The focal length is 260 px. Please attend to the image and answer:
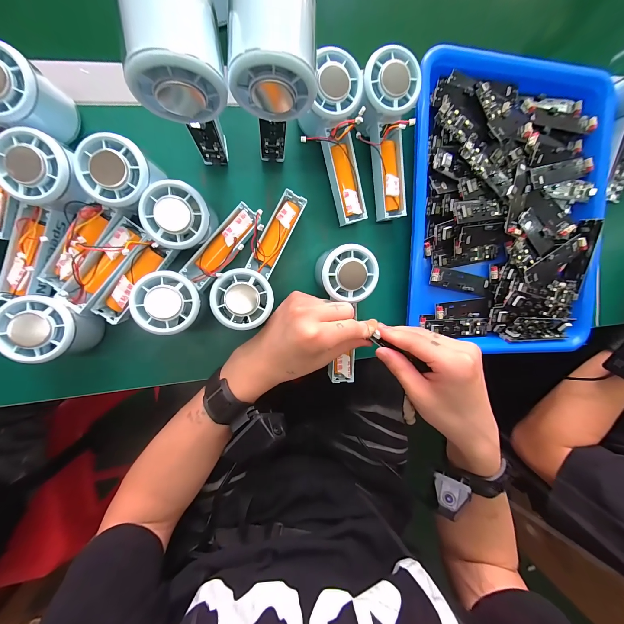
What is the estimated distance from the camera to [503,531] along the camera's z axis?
0.978 ft

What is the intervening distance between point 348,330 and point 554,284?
296 mm

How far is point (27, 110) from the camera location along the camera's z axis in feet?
0.71

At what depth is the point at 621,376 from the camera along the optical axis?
1.107ft

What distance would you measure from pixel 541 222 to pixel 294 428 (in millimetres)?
401

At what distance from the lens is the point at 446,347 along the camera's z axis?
23.1 centimetres

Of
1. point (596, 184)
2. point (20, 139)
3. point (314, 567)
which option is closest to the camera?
point (20, 139)

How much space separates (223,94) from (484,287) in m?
0.34

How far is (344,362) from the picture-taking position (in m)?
0.30

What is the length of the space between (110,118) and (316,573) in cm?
54.3

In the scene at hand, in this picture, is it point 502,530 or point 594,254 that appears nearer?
point 502,530

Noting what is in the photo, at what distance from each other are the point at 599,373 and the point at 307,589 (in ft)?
1.48

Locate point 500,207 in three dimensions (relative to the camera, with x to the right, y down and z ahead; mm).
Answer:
(222, -124, 312)

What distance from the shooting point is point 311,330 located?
0.22 metres

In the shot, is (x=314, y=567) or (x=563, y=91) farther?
(x=563, y=91)

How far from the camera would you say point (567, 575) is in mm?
1034

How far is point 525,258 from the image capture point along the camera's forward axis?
32.0 centimetres

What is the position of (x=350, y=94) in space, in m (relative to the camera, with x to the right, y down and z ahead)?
(0.036, -0.204, 0.248)

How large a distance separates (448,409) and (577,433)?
0.29 metres

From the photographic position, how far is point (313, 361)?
9.66 inches

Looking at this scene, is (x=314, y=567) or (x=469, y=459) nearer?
(x=469, y=459)

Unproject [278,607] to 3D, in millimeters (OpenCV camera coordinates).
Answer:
(-33, 287, 256)

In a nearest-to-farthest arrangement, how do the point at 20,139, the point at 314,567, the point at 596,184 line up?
the point at 20,139 → the point at 314,567 → the point at 596,184
